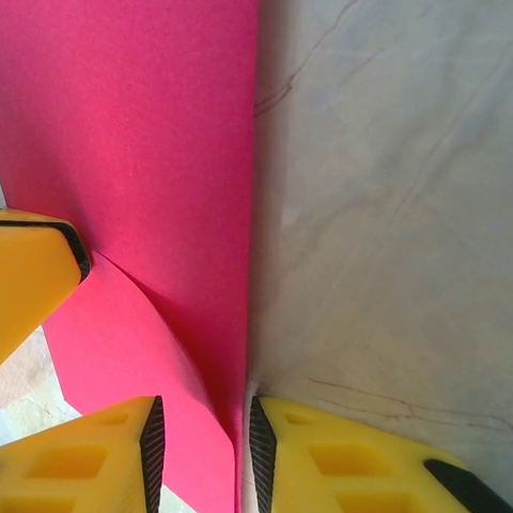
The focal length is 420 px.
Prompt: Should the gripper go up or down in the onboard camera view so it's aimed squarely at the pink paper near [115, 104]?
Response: up

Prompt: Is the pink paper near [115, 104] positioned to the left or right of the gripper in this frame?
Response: left

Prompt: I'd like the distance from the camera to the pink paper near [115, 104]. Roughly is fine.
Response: about 8 centimetres

